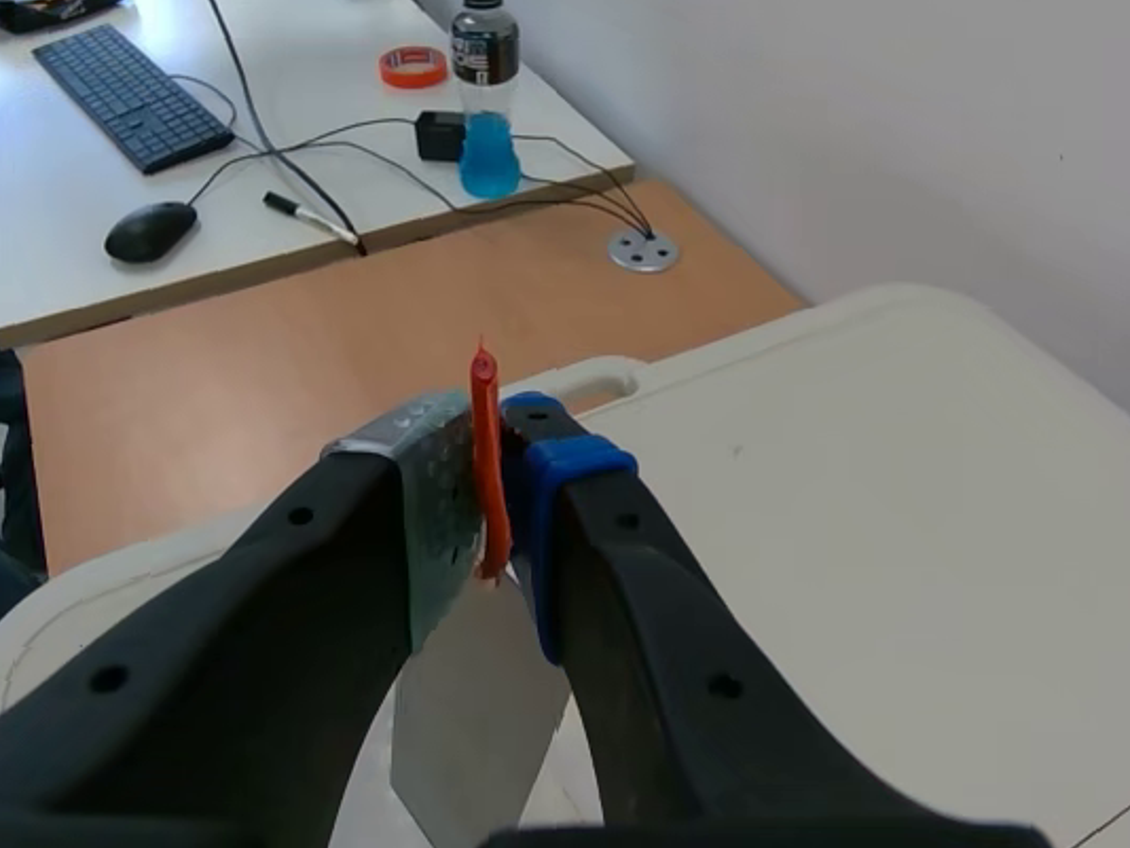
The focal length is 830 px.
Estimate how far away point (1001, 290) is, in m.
0.633
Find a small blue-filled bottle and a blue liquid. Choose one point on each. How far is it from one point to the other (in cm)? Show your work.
Small blue-filled bottle: at (483, 28), depth: about 78.9 cm
Blue liquid: at (487, 168), depth: about 91.3 cm
Difference across the image: about 10.0 cm
Depth difference = 91.3 - 78.9 = 12.4 cm
Total distance = sqrt(difference across the image^2 + depth difference^2) = sqrt(10.0^2 + 12.4^2) = 15.9 cm
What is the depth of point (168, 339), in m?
0.758
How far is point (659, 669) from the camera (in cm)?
6.8
